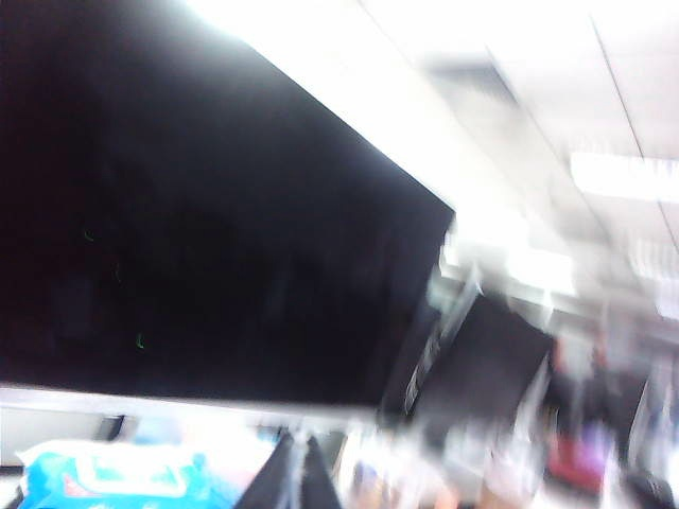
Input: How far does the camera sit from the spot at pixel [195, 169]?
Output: 51.1 cm, roughly.
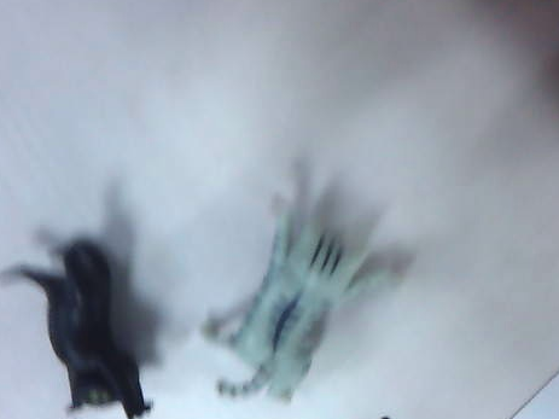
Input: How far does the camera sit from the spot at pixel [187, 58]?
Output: 16.7 cm, roughly.
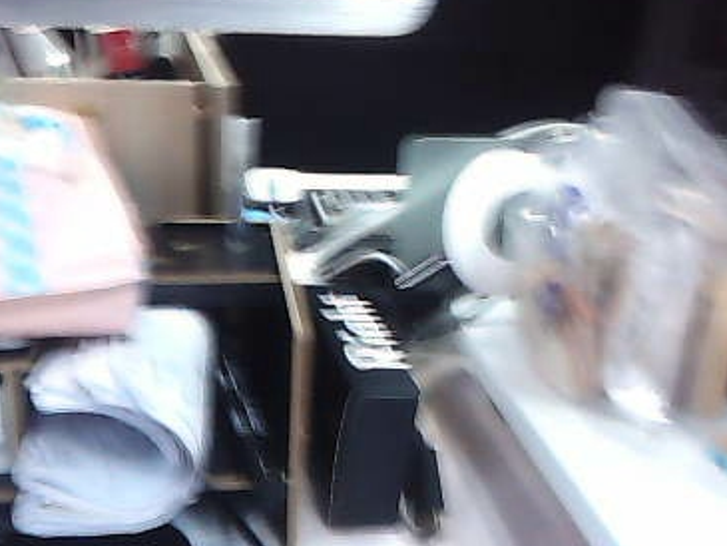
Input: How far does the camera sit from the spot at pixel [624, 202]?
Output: 46.3 cm, roughly.
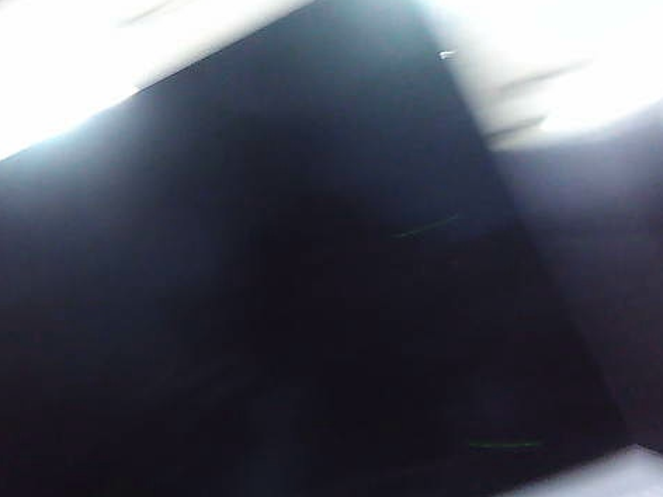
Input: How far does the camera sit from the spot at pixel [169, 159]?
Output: 51.5 cm, roughly.
